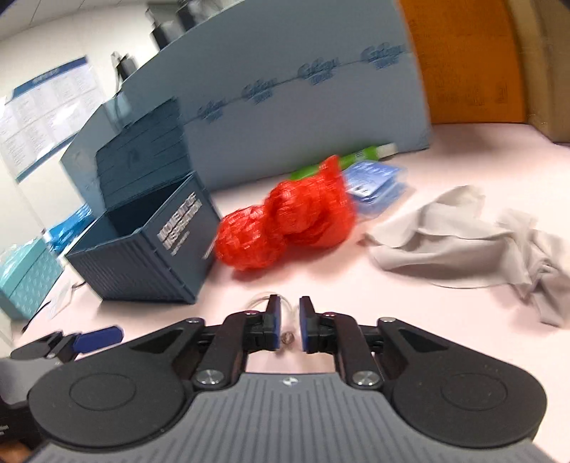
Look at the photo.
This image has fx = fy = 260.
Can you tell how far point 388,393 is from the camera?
49 millimetres
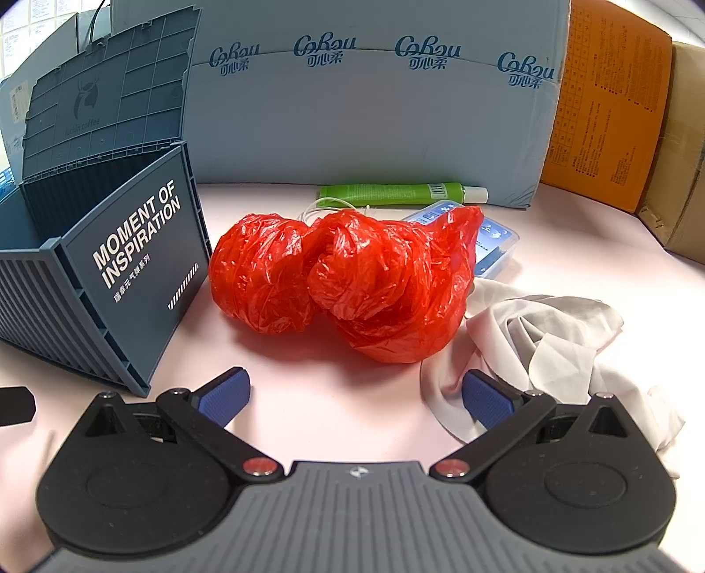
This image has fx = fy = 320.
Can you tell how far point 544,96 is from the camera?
217 millimetres
